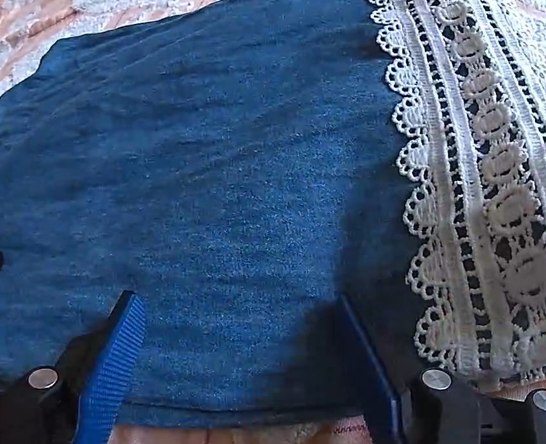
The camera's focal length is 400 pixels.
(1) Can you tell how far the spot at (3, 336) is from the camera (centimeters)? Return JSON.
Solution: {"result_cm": 14.6}
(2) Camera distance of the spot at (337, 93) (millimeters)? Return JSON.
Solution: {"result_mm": 145}
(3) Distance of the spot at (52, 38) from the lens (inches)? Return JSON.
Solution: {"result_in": 11.9}
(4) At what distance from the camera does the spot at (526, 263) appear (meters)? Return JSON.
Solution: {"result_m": 0.087}
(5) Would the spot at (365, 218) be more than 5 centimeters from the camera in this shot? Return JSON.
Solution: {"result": true}
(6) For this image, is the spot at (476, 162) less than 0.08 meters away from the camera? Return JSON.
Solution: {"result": false}
